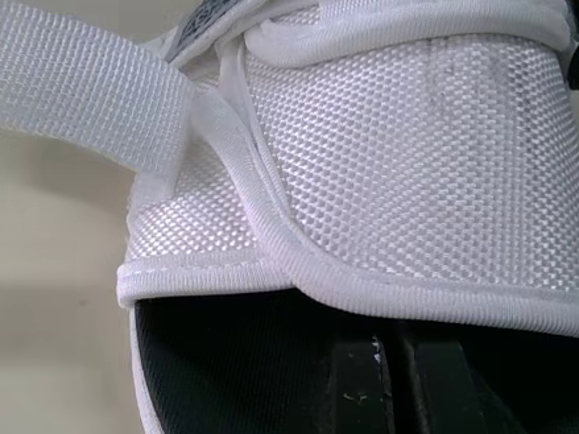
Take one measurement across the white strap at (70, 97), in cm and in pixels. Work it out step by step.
True size ≈ 2.1 cm
Endpoints: (59, 137), (90, 27)
Size in pixels = sqrt((90 - 59)^2 + (137 - 27)^2) = 114 px
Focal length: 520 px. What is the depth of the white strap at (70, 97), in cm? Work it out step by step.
Distance = focal length * true size / size in pixels = 520 * 2.1 / 114 = 9.6 cm
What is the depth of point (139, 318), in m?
0.10
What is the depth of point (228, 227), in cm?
9.8
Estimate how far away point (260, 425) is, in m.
0.10
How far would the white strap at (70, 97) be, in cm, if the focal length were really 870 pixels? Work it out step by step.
Distance = focal length * true size / size in pixels = 870 * 2.1 / 114 = 16.0 cm
